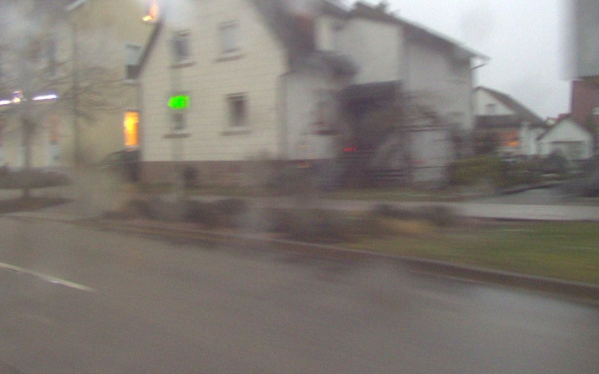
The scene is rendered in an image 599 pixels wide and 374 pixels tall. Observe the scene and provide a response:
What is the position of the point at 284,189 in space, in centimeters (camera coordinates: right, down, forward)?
(-49, 7, 1837)

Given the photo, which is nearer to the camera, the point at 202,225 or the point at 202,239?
the point at 202,239

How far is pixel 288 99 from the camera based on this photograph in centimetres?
2055

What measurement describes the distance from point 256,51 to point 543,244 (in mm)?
14449

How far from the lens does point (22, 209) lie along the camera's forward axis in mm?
18117

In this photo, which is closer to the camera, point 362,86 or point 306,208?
point 306,208

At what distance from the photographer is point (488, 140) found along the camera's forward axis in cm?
2073

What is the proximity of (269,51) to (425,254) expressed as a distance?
13.6 meters

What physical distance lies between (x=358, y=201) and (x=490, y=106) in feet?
147

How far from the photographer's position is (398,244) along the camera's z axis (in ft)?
31.4

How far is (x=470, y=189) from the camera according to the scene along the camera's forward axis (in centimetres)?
1722

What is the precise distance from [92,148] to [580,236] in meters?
24.8

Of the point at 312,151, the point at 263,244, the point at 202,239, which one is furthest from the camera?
the point at 312,151

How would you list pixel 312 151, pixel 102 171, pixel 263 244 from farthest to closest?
1. pixel 102 171
2. pixel 312 151
3. pixel 263 244

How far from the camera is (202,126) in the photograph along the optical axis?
22655 mm

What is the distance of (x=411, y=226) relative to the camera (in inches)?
397

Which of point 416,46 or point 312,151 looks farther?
point 416,46

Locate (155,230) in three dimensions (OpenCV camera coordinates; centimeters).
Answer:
(-319, 93, 1262)

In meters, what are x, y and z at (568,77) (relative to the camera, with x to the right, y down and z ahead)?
(6.75, -2.67, 14.30)

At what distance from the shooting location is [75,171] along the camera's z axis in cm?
2792

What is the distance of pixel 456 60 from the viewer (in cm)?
3098

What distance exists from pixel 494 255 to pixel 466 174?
9.23 meters

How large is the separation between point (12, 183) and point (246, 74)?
43.5 ft
